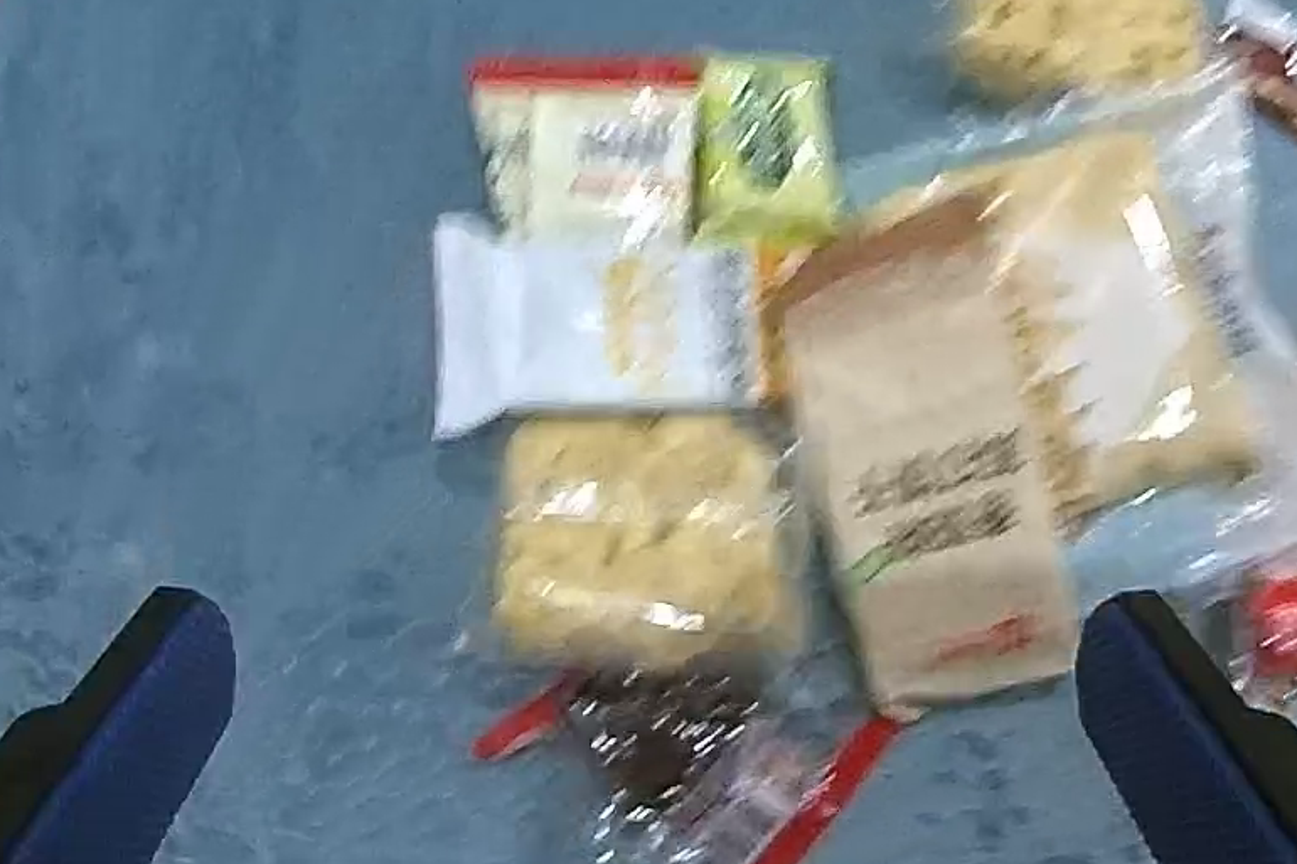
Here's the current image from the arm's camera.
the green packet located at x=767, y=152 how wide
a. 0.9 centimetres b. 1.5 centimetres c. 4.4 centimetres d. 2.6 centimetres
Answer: c.
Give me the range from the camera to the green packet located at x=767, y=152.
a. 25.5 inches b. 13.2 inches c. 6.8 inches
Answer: b.
